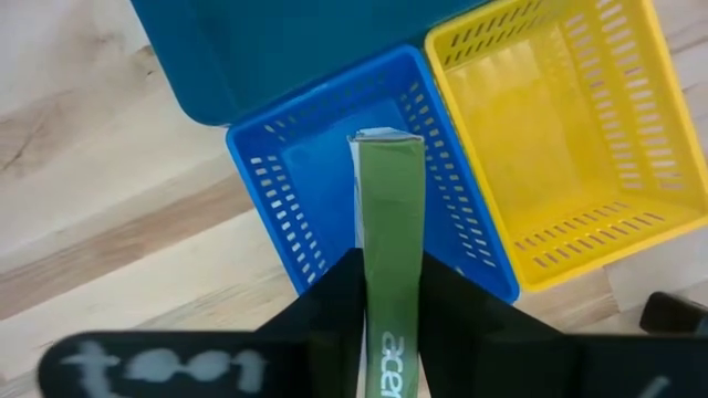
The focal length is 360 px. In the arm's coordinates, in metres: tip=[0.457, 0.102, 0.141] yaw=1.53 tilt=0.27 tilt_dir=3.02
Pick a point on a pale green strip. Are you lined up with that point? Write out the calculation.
Pale green strip: pixel (389, 238)
Spot straight below the gripper: (389, 264)
Offset right in the picture ≈ -0.003 m
Offset up in the picture ≈ 0.013 m
Picture right, in the arm's axes = (cos(yaw), sin(yaw)) = (cos(1.53), sin(1.53)) = (0.041, 0.999)
Picture up, in the arm's axes = (-sin(yaw), cos(yaw)) = (-0.999, 0.041)
Move = offset right · picture right + offset up · picture up = -0.003 · (0.041, 0.999) + 0.013 · (-0.999, 0.041) = (-0.013, -0.002) m
Goal = tip + move = (0.457, 0.102) + (-0.013, -0.002) = (0.444, 0.100) m
Length of the move = √((-0.013)² + (-0.002)²) = 0.013 m
Lined up (within 0.02 m)? 0.013 < 0.02, so yes
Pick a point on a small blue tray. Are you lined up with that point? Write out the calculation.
Small blue tray: pixel (290, 165)
Spot straight below the gripper: (389, 264)
Offset right in the picture ≈ -0.053 m
Offset up in the picture ≈ 0.035 m
Picture right, in the arm's axes = (cos(yaw), sin(yaw)) = (cos(1.53), sin(1.53)) = (0.041, 0.999)
Picture up, in the arm's axes = (-sin(yaw), cos(yaw)) = (-0.999, 0.041)
Move = offset right · picture right + offset up · picture up = -0.053 · (0.041, 0.999) + 0.035 · (-0.999, 0.041) = (-0.037, -0.052) m
Goal = tip + move = (0.457, 0.102) + (-0.037, -0.052) = (0.420, 0.050) m
Length of the move = √((-0.037)² + (-0.052)²) = 0.064 m
Lined up (within 0.02 m)? 0.064 ≥ 0.02, so no
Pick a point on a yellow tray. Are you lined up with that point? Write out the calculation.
Yellow tray: pixel (543, 122)
Spot straight below the gripper: (389, 264)
Offset right in the picture ≈ 0.121 m
Offset up in the picture ≈ 0.063 m
Picture right, in the arm's axes = (cos(yaw), sin(yaw)) = (cos(1.53), sin(1.53)) = (0.041, 0.999)
Picture up, in the arm's axes = (-sin(yaw), cos(yaw)) = (-0.999, 0.041)
Move = offset right · picture right + offset up · picture up = 0.121 · (0.041, 0.999) + 0.063 · (-0.999, 0.041) = (-0.058, 0.123) m
Goal = tip + move = (0.457, 0.102) + (-0.058, 0.123) = (0.399, 0.225) m
Length of the move = √((-0.058)² + 0.123²) = 0.136 m
Lined up (within 0.02 m)? 0.136 ≥ 0.02, so no
